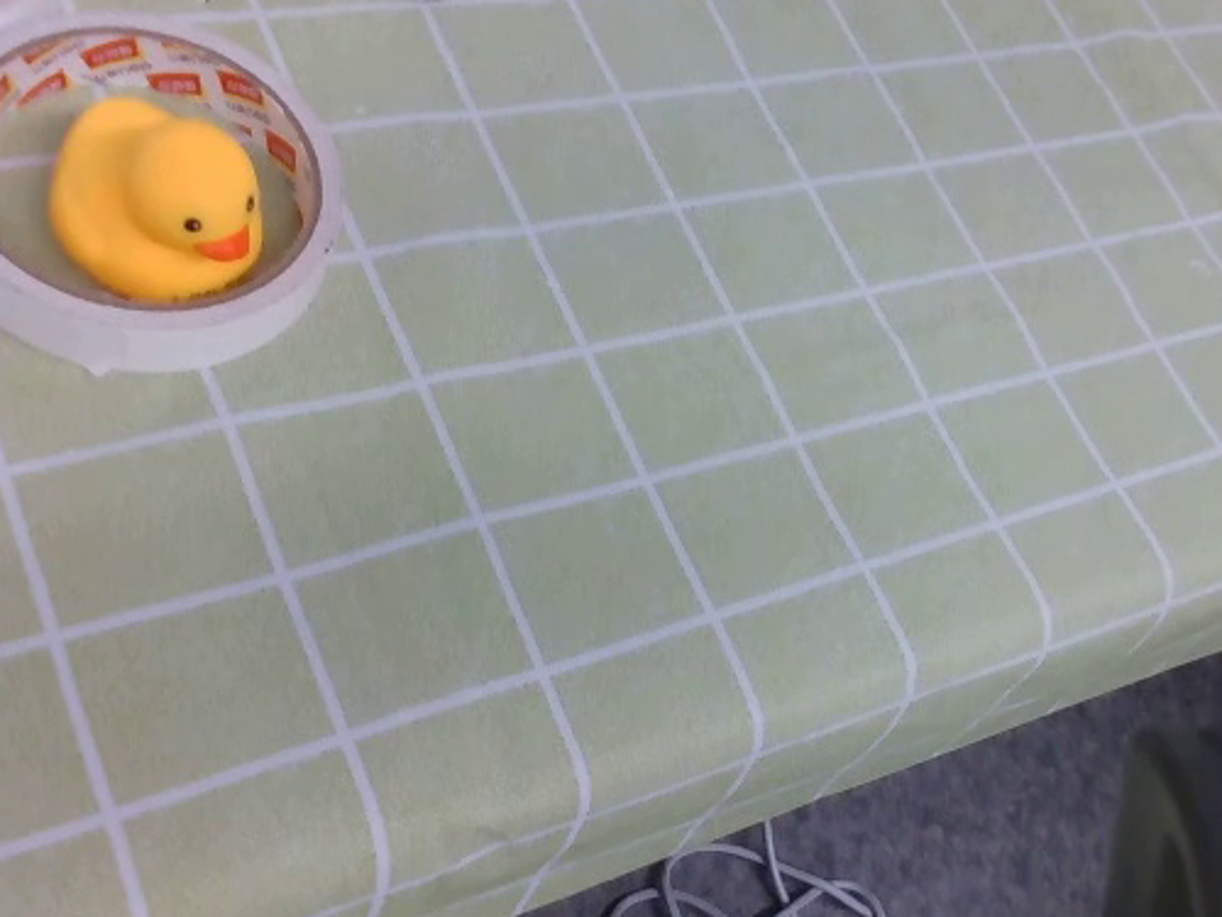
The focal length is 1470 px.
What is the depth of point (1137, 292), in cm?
47.6
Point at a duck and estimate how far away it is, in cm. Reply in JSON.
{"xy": [157, 209], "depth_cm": 32.2}
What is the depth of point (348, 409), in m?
0.352
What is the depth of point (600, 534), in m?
0.360
